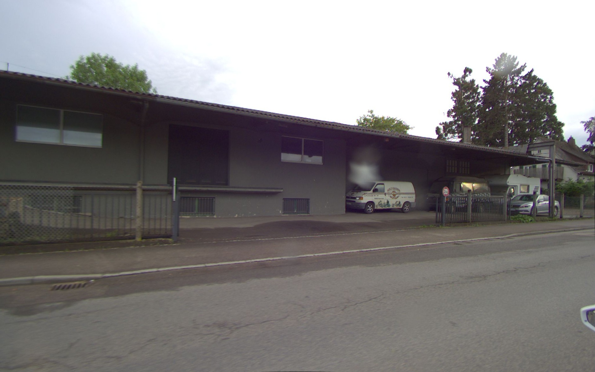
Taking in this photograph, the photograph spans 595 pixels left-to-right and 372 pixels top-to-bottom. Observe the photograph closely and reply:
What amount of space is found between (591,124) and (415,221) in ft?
173

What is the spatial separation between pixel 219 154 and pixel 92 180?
5073 millimetres

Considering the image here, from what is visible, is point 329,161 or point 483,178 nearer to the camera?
point 329,161

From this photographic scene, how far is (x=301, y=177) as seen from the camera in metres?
16.2

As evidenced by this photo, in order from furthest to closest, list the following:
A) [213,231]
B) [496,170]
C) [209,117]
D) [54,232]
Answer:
[496,170] > [209,117] > [213,231] > [54,232]

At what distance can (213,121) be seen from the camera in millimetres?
13911

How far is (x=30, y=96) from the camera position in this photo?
10.9 m

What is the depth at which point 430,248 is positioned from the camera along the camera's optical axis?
29.1 ft

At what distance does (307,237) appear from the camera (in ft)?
31.8

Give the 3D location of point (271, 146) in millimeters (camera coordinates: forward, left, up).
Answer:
(15344, 1433, 2024)

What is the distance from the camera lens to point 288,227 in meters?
11.2

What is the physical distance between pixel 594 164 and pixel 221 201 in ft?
182

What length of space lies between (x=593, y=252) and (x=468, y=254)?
3430 mm

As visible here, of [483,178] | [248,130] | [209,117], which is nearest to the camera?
[209,117]

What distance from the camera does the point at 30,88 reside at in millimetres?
10852

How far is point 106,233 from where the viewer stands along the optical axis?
8037 mm

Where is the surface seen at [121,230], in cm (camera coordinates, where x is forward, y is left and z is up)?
(903, 526, -120)

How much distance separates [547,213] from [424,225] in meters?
11.2

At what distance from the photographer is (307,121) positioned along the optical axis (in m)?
12.0

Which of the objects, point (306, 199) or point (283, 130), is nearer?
point (283, 130)

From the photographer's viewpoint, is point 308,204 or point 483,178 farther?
point 483,178

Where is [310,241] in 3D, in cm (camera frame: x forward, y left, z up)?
(900, -32, -152)

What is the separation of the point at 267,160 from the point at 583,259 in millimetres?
11889
